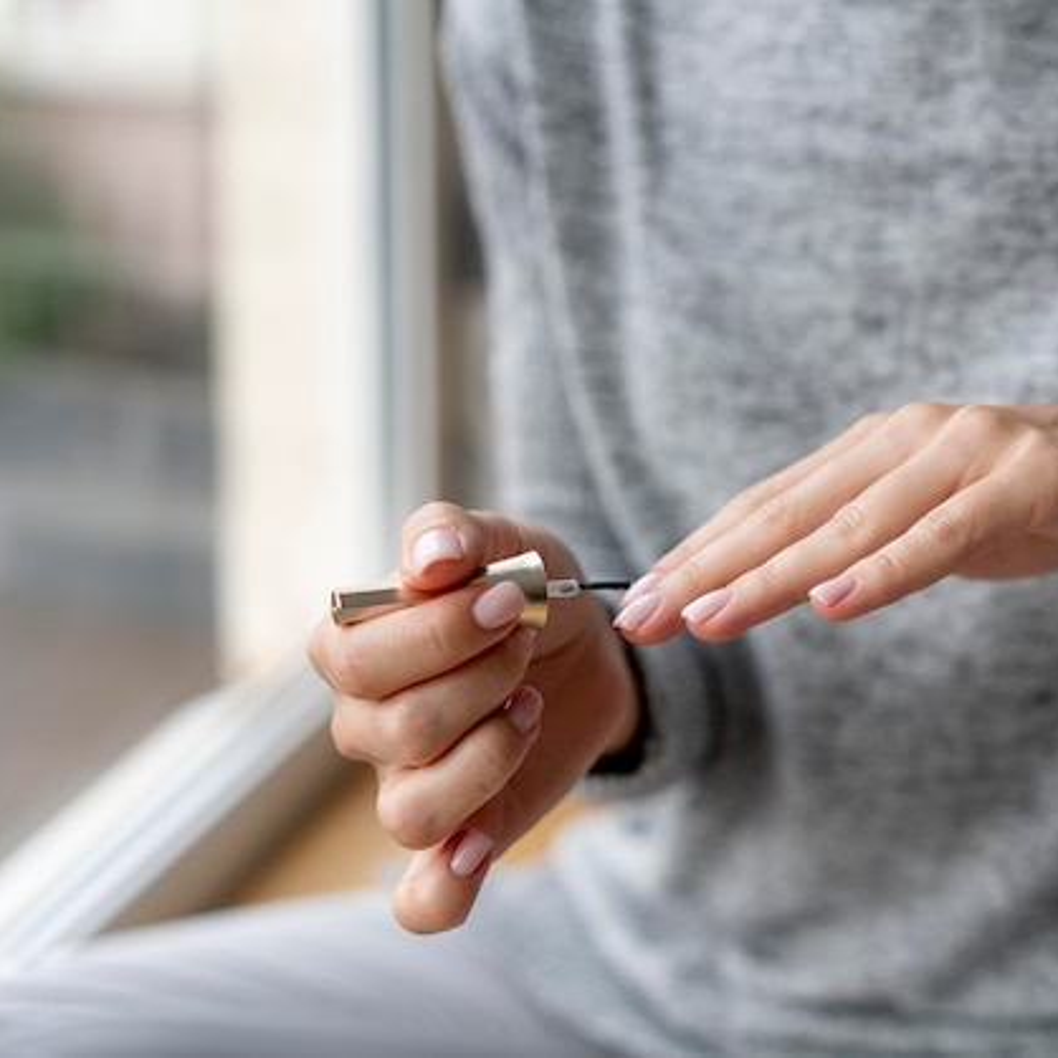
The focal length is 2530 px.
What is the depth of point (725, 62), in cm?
92.9
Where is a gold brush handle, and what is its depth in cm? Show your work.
Pixel: (489, 575)
Edge pixels: (332, 603), (626, 580)
Span in the image = sqrt((626 - 332)^2 + (603 - 580)^2) = 295 px
Actual span ≈ 8.2 cm
Distance = focal length * actual span / span in the image = 2530 * 8.2 / 295 = 70.3 cm
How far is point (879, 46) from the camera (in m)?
0.90
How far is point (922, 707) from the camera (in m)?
0.94
